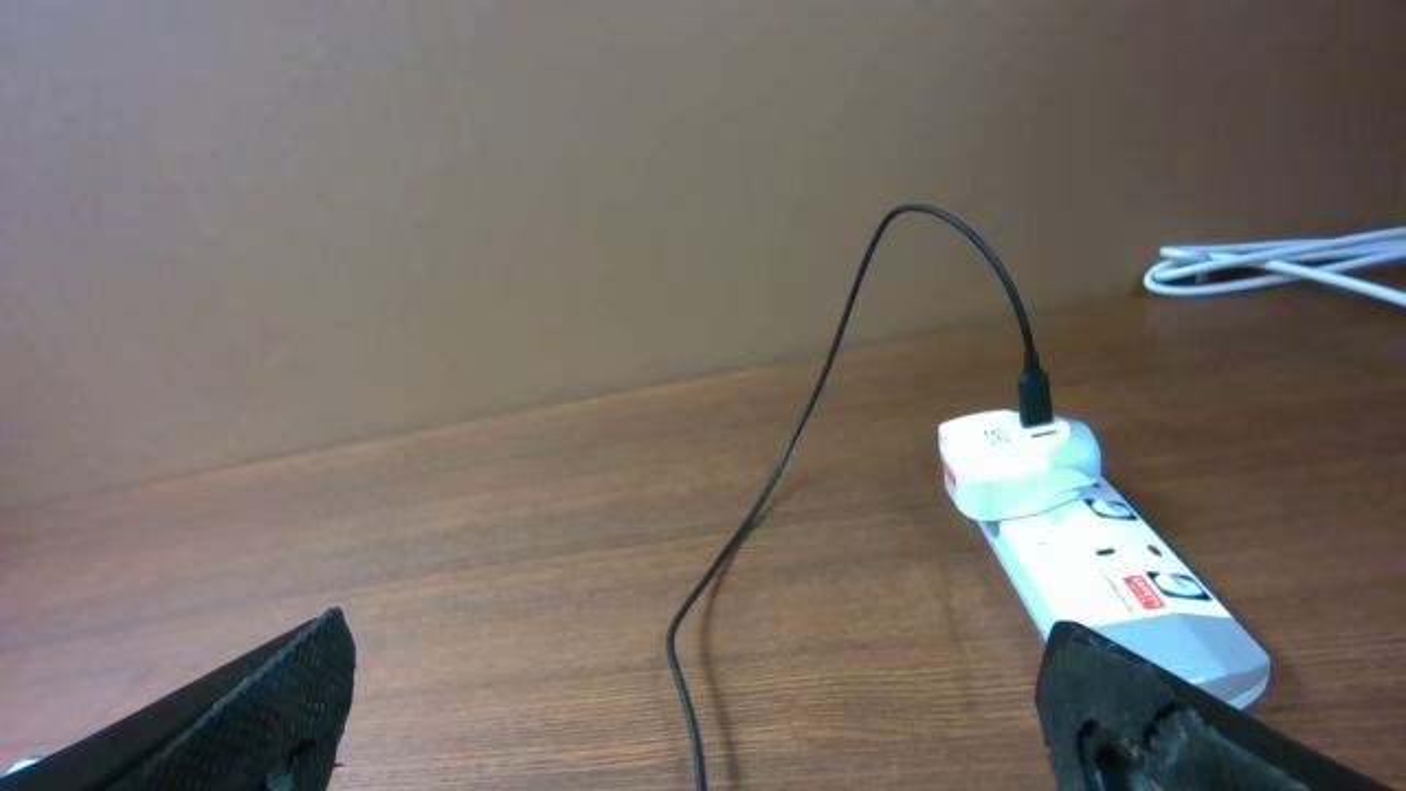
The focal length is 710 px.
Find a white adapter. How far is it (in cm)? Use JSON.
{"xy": [1018, 469], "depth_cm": 33.1}
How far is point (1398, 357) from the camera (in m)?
0.420
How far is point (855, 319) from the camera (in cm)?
61.2
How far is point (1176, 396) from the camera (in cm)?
43.7
